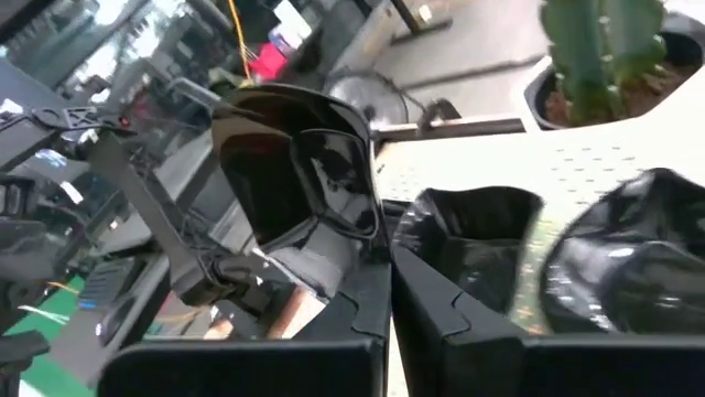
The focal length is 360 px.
Judging from the image, how far is the surface at x=521, y=244 from the stand near x=474, y=244?
=> It comes to 3.4cm.
Is the camera closer to the surface at x=14, y=31 than to the stand near x=474, y=244? (Y/N)
=> N
Is the surface at x=610, y=249 set back farther from the camera than the surface at x=164, y=65? (Y/N)
=> N
I need to know which is nearer the camera, the surface at x=542, y=44 or the surface at x=420, y=226.
=> Pretty sure it's the surface at x=420, y=226.
